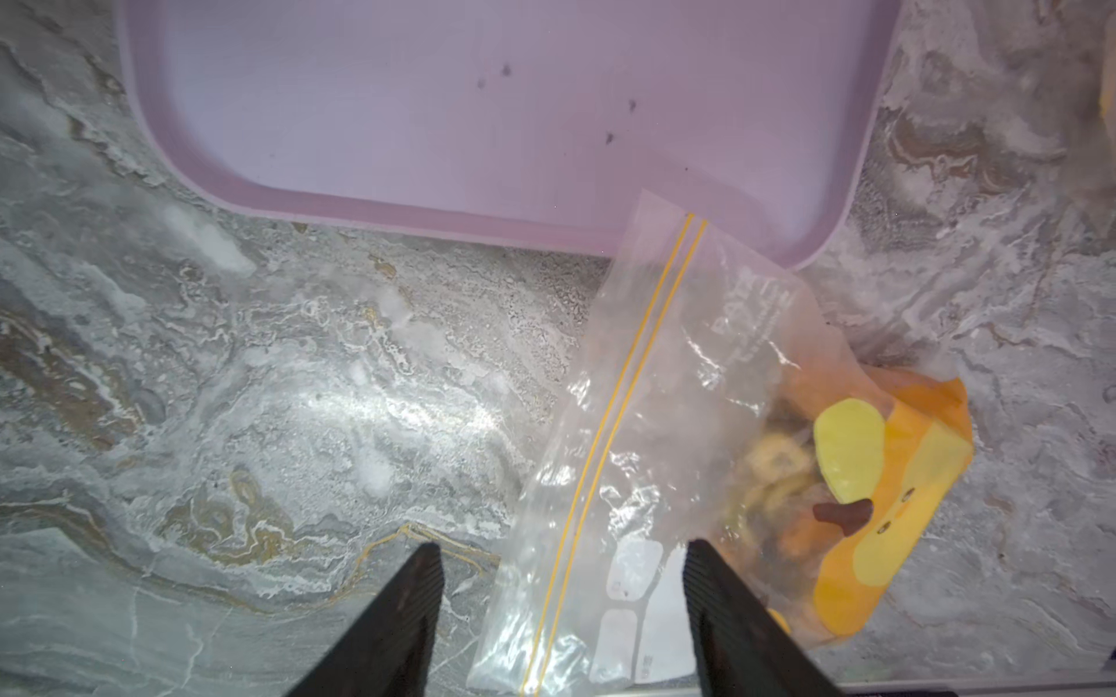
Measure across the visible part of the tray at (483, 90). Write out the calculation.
True span ~ 27.0 cm
Edges: (146, 133), (870, 133)
Apparent span = 870 - 146 = 724 px
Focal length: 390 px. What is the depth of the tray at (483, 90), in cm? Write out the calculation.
Distance = focal length * true span / apparent span = 390 * 27.0 / 724 = 14.5 cm
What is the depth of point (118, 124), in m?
0.14
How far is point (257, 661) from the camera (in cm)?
20.2
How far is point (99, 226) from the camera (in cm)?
14.3
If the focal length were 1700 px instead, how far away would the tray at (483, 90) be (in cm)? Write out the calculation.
Distance = focal length * true span / apparent span = 1700 * 27.0 / 724 = 63.4 cm
